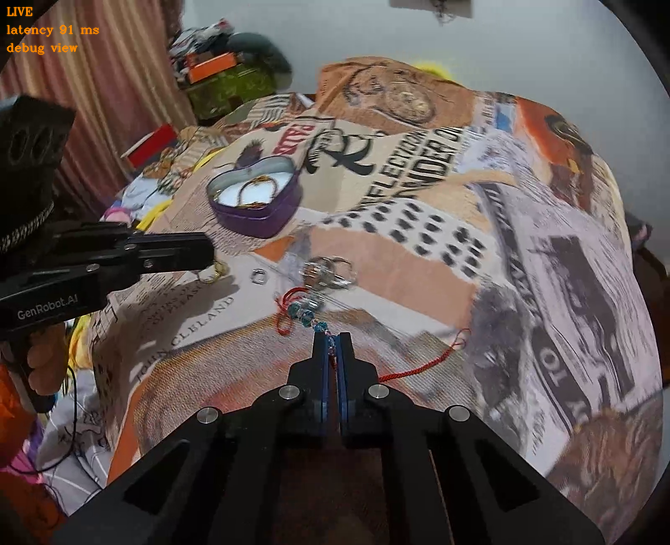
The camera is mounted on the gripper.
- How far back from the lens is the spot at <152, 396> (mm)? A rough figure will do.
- Depth: 98 mm.
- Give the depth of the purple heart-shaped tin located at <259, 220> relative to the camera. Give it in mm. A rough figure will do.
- Looks like 220 mm.
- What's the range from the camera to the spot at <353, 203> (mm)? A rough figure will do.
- It's about 247 mm away.
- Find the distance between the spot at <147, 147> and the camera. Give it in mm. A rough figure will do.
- The camera is 875 mm from the spot at <147, 147>.
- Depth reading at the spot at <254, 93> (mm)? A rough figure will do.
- Depth: 1305 mm.
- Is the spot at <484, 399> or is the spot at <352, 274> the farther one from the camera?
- the spot at <352, 274>
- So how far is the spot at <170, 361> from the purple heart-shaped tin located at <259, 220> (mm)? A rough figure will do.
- approx 144 mm
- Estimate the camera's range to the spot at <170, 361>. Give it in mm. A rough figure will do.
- 115 mm from the camera.
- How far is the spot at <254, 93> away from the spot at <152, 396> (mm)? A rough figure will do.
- I get 1766 mm.
